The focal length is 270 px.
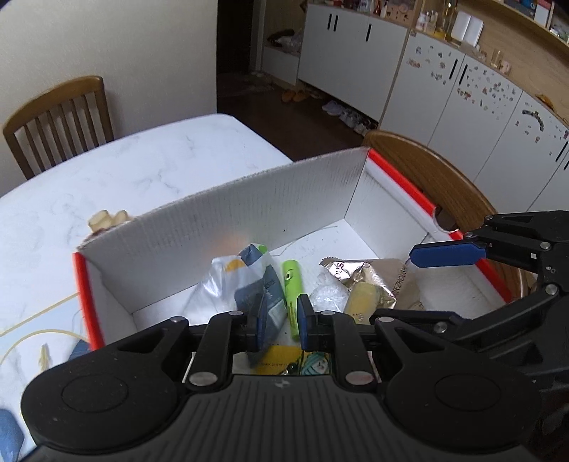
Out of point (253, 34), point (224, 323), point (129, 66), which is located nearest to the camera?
point (224, 323)

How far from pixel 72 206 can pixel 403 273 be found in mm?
435

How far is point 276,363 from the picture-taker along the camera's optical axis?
17.7 cm

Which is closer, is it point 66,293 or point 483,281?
point 483,281

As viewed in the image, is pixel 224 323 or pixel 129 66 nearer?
pixel 224 323

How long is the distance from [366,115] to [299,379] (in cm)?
224.4

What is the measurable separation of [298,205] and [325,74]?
2.22 metres

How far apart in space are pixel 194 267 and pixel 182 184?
161 mm

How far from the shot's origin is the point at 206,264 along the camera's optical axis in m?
0.24

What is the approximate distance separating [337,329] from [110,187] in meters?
0.38

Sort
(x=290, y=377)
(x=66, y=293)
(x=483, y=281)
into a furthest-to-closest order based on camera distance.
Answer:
(x=66, y=293) > (x=483, y=281) > (x=290, y=377)

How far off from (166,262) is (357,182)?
21.5 centimetres

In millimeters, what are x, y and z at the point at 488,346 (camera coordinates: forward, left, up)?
(82, -89, -47)

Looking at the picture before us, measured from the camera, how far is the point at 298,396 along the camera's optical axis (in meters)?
0.05

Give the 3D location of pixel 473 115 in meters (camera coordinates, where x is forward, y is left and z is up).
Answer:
(1.172, -1.154, 0.728)

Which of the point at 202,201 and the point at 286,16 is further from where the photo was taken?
the point at 286,16

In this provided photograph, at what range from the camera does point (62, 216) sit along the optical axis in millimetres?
288

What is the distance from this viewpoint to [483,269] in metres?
0.18

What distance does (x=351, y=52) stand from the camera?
64.66 inches

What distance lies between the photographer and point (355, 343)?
3.04 inches

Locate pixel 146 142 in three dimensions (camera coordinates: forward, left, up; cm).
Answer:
(40.6, 23.9, 16.6)

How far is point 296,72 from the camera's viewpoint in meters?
2.23

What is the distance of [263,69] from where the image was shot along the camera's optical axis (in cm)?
256.6
